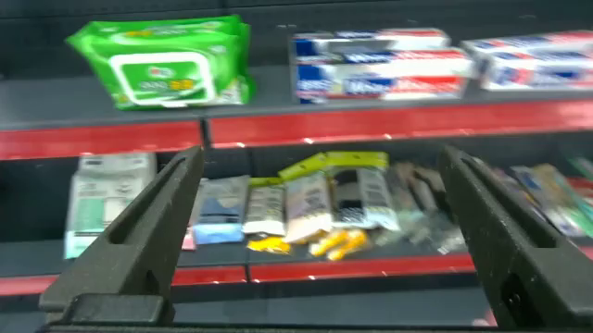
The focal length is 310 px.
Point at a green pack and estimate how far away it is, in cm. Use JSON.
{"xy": [158, 61], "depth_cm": 36.9}
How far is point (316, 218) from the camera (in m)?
0.69
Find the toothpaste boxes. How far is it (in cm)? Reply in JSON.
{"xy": [380, 62], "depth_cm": 38.5}
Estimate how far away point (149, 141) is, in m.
0.42
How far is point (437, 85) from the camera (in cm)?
40.2
